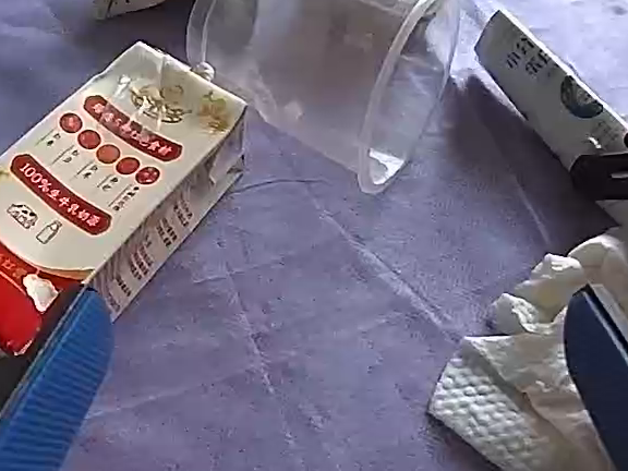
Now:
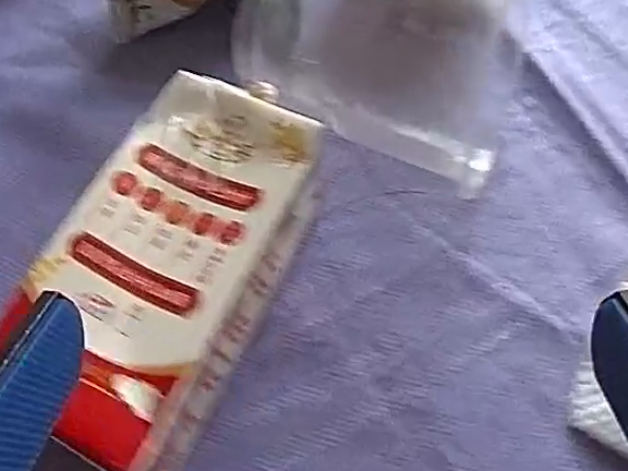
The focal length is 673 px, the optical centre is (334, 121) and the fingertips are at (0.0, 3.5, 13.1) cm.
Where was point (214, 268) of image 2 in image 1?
[127, 201]
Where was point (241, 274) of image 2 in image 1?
[150, 211]
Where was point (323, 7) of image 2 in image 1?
[276, 13]
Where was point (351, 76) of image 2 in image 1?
[290, 76]
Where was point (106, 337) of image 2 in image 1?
[26, 241]
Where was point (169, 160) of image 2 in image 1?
[111, 111]
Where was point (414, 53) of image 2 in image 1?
[348, 65]
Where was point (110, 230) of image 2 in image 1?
[49, 157]
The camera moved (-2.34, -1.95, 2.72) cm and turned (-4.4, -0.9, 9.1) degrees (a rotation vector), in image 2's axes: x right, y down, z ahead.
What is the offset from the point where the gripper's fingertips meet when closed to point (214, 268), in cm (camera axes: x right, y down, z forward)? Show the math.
Same point in image 1: (127, 201)
Lens distortion: small
With the camera's turn undone = (127, 201) rotated by (4.4, 0.9, -9.1) degrees = (151, 179)
Parallax in y = 179 - 268 = -89 px
Pixels from centre = 179 - 121 = 58 px
Depth = (focal length * move down - pixels from centre * move ahead) / parallax = (673 * (-1.95) - 58 * 2.72) / (-89) = (-1312.35 - 157.76) / (-89) = -1470.11 / (-89) = 16.5 cm
Right of the camera = (x - centre x) * depth / focal length = (214 - 334) * 16.5 / 673 = -2.9 cm
Down from the camera = (y - centre y) * depth / focal length = (268 - 121) * 16.5 / 673 = 3.6 cm
Offset = (right, down, depth) - fingertips = (-2.9, 3.6, 16.5) - (0.0, 3.5, 13.1) = (-2.9, 0.1, 3.4) cm
Between the fingers? no
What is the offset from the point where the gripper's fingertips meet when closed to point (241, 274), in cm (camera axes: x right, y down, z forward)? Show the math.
Same point in image 1: (150, 211)
Lens distortion: small
With the camera's turn undone = (150, 211) rotated by (4.4, 0.9, -9.1) degrees = (175, 185)
Parallax in y = 185 - 274 = -89 px
Pixels from centre = 185 - 121 = 64 px
Depth = (focal length * move down - pixels from centre * move ahead) / parallax = (673 * (-1.95) - 64 * 2.72) / (-89) = (-1312.35 - 174.08) / (-89) = -1486.43 / (-89) = 16.7 cm
Right of the camera ~ -2.4 cm
Down from the camera ~ 3.9 cm
Offset = (right, down, depth) - fingertips = (-2.4, 3.9, 16.7) - (0.0, 3.5, 13.1) = (-2.4, 0.4, 3.6) cm
Between the fingers? no
